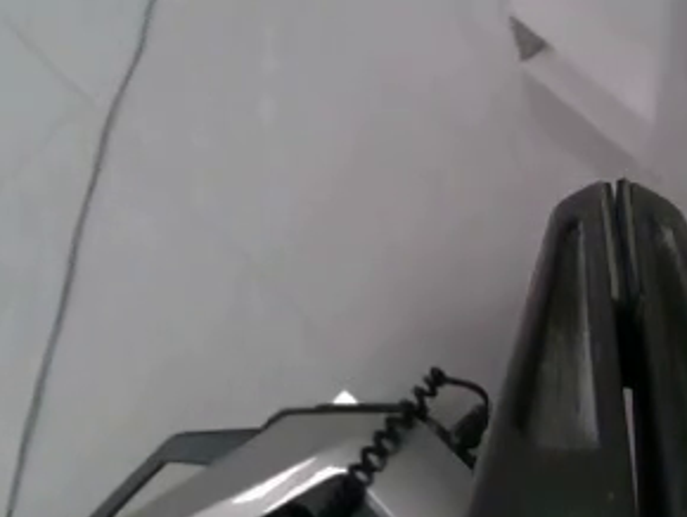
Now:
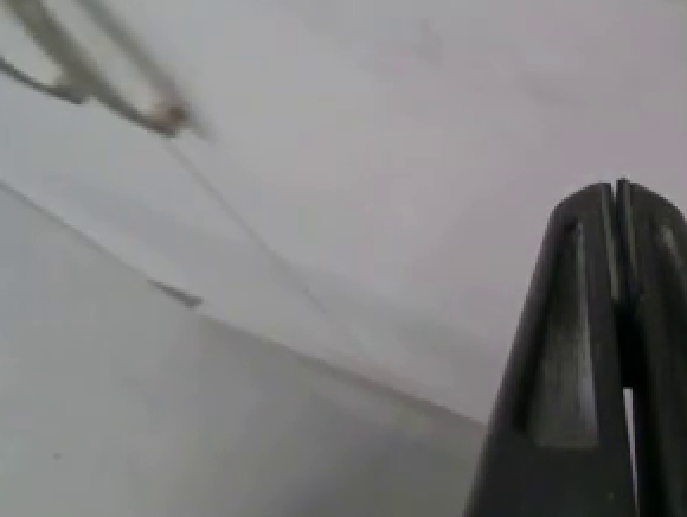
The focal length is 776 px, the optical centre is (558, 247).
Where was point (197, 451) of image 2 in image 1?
[491, 189]
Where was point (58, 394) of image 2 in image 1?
[395, 101]
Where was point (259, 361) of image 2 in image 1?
[566, 131]
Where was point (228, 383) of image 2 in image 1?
[534, 140]
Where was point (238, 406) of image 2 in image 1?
[536, 163]
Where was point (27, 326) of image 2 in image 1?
[387, 36]
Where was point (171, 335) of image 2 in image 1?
[499, 83]
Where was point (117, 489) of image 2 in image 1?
[418, 196]
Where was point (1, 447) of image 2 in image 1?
[340, 128]
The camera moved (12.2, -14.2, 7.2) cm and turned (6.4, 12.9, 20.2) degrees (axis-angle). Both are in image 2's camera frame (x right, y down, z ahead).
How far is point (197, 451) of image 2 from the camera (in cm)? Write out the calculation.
In image 1: (491, 189)
Lens distortion: small
With the camera's turn undone = (491, 189) rotated by (-6.4, -12.9, -20.2) degrees = (310, 333)
Shift in y = 333 - 451 = -118 px
Pixels from centre = 333 - 247 = 86 px
Depth = (focal length * move down - pixels from centre * move ahead) / shift = (776 * (-14.2) - 86 * 7.2) / (-118) = (-11019.2 - 619.2) / (-118) = -11638.4 / (-118) = 98.6 cm
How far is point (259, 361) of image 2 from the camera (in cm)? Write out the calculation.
In image 1: (566, 131)
Lens distortion: small
With the camera's turn undone = (566, 131) rotated by (-6.4, -12.9, -20.2) degrees = (366, 251)
Shift in y = 251 - 361 = -110 px
Pixels from centre = 251 - 247 = 4 px
Depth = (focal length * move down - pixels from centre * move ahead) / shift = (776 * (-14.2) - 4 * 7.2) / (-110) = (-11019.2 - 28.8) / (-110) = -11048 / (-110) = 100.4 cm
